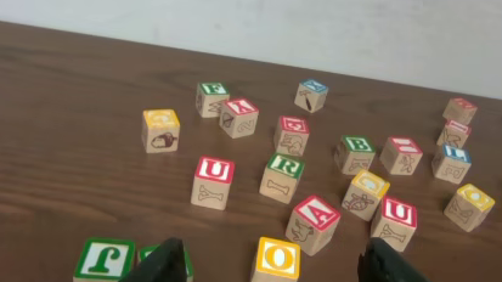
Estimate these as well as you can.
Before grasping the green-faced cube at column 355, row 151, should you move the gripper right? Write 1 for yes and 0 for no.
1
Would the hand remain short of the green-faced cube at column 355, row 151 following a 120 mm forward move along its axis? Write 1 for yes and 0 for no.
1
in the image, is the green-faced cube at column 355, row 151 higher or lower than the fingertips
higher
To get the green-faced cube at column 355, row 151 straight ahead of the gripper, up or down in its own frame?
down
